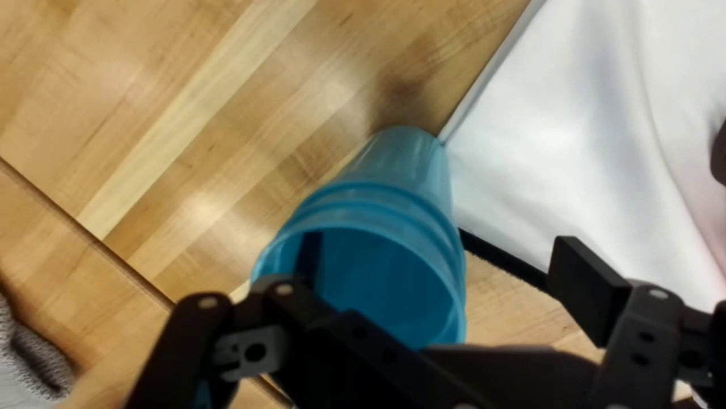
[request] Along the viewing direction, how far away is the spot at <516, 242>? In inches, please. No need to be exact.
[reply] 11in.
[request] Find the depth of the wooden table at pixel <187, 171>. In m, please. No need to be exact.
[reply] 0.30m.
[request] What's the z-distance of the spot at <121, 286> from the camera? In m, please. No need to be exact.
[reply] 0.36m.
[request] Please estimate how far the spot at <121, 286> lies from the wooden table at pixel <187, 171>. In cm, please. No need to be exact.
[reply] 14cm.
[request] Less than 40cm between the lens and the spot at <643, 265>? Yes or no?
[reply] Yes.
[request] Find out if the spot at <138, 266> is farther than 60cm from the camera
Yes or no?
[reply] No.
